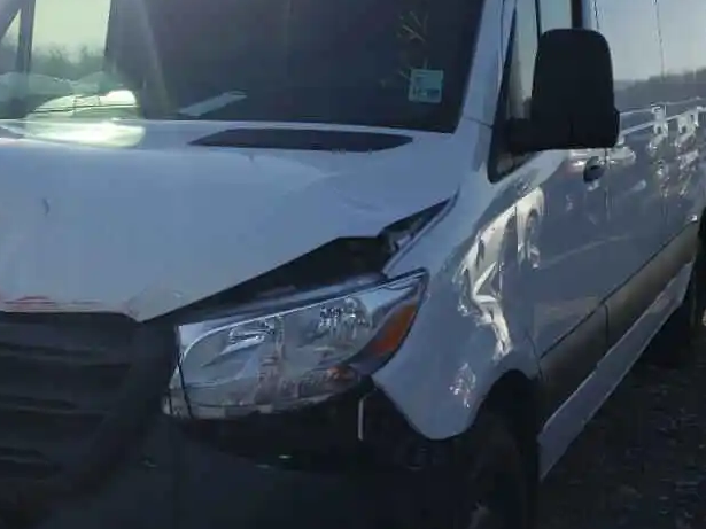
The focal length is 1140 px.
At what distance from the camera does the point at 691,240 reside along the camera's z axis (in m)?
7.24

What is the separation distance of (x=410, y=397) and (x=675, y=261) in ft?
14.6

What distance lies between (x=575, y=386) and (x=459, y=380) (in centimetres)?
156

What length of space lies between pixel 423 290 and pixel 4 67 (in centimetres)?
195

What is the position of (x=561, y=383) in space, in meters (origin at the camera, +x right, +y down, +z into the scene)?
(0.67, 0.39, 3.83)

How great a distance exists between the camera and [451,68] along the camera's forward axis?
3172mm

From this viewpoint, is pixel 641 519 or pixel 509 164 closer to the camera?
pixel 509 164

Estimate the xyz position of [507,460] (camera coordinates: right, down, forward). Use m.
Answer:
(0.41, 0.53, 3.13)

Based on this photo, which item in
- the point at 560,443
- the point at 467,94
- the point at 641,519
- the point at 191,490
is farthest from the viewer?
the point at 641,519

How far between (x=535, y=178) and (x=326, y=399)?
1.37 m

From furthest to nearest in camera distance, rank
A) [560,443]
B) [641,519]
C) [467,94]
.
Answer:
[641,519], [560,443], [467,94]

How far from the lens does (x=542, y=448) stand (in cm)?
362

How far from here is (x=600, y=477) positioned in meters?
5.45

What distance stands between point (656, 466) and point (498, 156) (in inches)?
118

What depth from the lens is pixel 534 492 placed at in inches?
133

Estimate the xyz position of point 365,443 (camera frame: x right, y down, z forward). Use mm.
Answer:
(25, 370, 2373)

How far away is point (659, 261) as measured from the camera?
597 centimetres

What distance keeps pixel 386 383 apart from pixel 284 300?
28 cm

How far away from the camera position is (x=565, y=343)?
3.87 meters

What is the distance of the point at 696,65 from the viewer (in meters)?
7.28

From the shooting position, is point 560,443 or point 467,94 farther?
point 560,443

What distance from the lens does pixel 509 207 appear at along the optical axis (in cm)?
320

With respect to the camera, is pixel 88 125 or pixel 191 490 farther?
pixel 88 125
